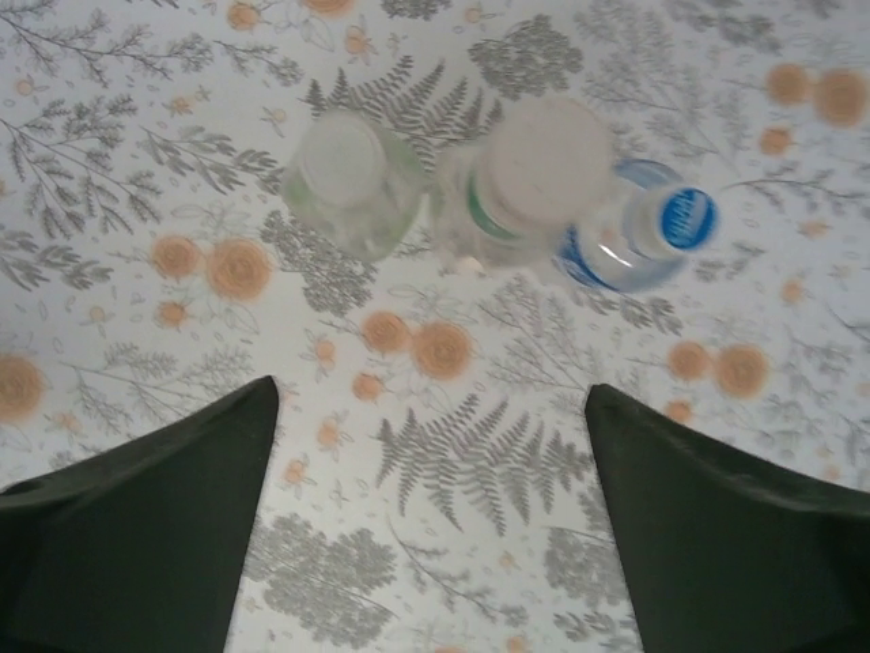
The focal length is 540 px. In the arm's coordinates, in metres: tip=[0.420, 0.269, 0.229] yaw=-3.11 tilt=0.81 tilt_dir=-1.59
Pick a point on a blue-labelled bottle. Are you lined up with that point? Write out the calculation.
Blue-labelled bottle: pixel (619, 253)
Where the gripper would land if lowered straight down: (421, 333)
Error right in the picture ≈ 0.087 m
Error up in the picture ≈ 0.045 m
Picture right, in the arm's axes = (cos(yaw), sin(yaw)) = (cos(-3.11), sin(-3.11)) = (-1.000, -0.032)
Picture up, in the arm's axes = (-sin(yaw), cos(yaw)) = (0.032, -1.000)
Move = error right × picture right + error up × picture up = 0.087 × (-1.000, -0.032) + 0.045 × (0.032, -1.000) = (-0.086, -0.048) m
Goal = tip + move = (0.420, 0.269) + (-0.086, -0.048) = (0.334, 0.221) m
Distance to move = √((-0.086)² + (-0.048)²) = 0.098 m
Lined up (within 0.02 m)? 0.098 ≥ 0.02, so no
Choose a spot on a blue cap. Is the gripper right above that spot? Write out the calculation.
Blue cap: pixel (684, 216)
Where the gripper would land if lowered straight down: (421, 333)
Error right in the picture ≈ 0.101 m
Error up in the picture ≈ 0.057 m
Picture right, in the arm's axes = (cos(yaw), sin(yaw)) = (cos(-3.11), sin(-3.11)) = (-1.000, -0.032)
Picture up, in the arm's axes = (-sin(yaw), cos(yaw)) = (0.032, -1.000)
Move = error right × picture right + error up × picture up = 0.101 × (-1.000, -0.032) + 0.057 × (0.032, -1.000) = (-0.099, -0.060) m
Goal = tip + move = (0.420, 0.269) + (-0.099, -0.060) = (0.321, 0.209) m
Distance to move = √((-0.099)² + (-0.060)²) = 0.116 m
Lined up (within 0.02 m)? 0.116 ≥ 0.02, so no
